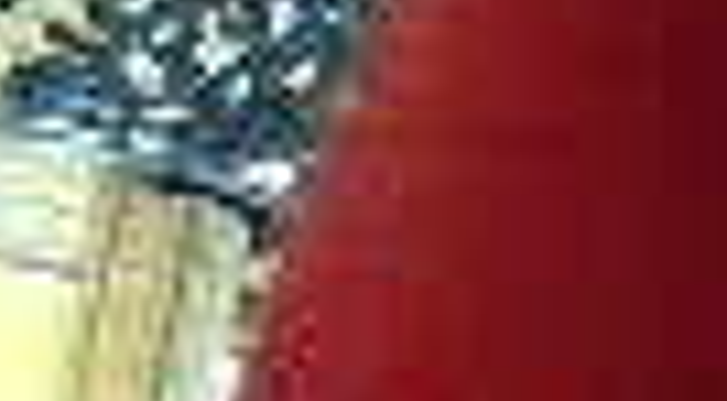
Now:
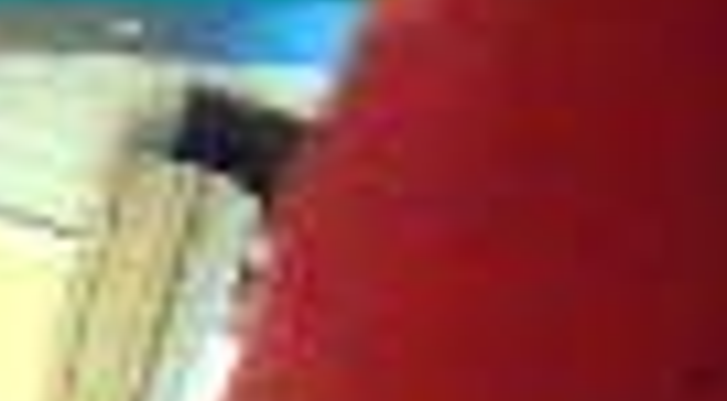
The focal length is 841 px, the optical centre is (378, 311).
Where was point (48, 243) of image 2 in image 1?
[50, 285]
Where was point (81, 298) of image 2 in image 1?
[84, 338]
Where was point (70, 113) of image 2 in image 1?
[62, 157]
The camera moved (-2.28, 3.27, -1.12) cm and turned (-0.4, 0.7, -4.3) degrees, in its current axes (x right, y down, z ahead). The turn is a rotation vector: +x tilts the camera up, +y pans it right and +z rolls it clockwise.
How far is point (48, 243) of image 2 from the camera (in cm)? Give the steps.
Same point in image 1: (50, 285)
Lens distortion: too large to triangulate
Depth ≈ 244.3 cm
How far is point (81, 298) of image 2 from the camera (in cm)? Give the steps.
Same point in image 1: (84, 338)
Lens distortion: too large to triangulate
Depth ≈ 237.8 cm
